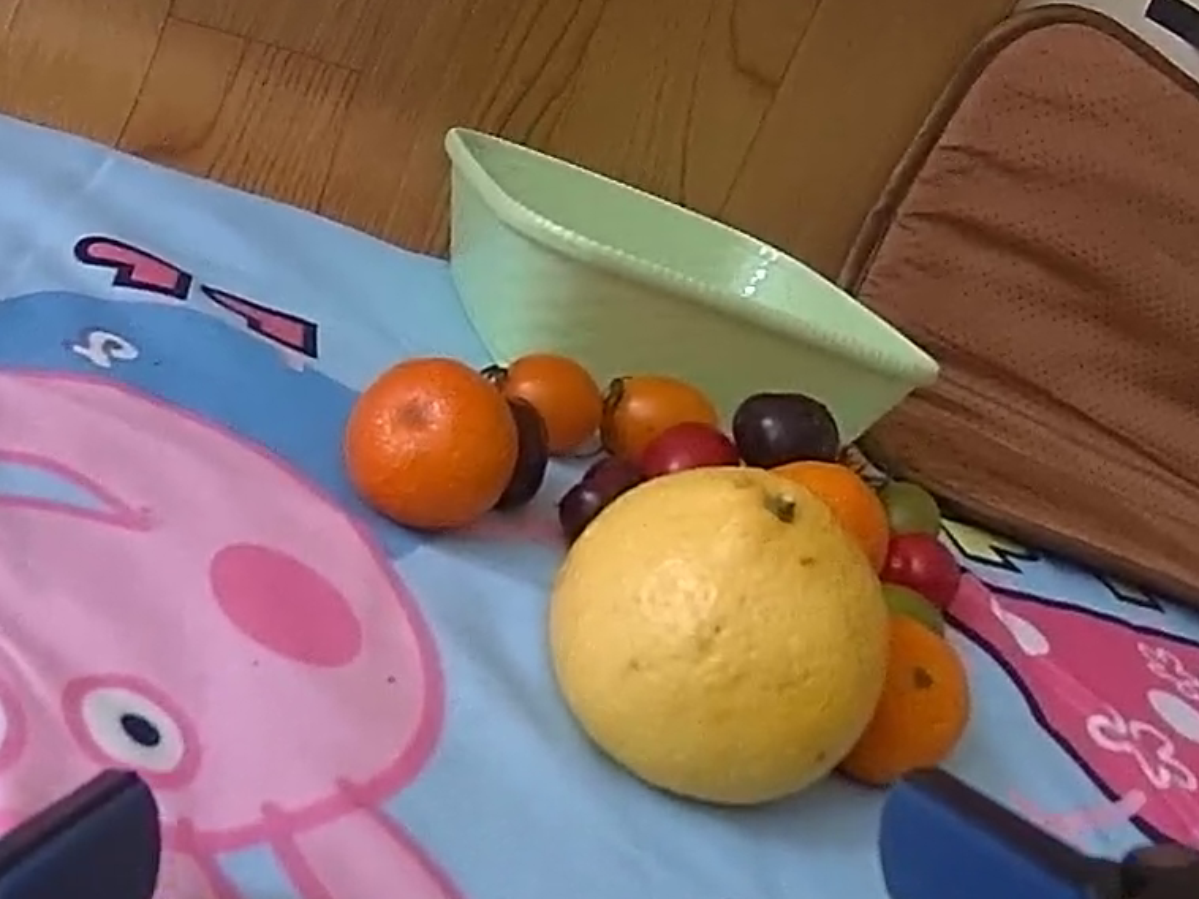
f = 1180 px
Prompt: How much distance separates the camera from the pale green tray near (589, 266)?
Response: 34 cm

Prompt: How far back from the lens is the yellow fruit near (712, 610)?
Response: 20 cm

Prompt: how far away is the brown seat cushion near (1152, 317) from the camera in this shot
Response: 56 cm

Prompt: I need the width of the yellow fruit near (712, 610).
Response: 6 cm

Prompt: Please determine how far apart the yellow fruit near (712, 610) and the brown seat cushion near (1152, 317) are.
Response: 47 cm

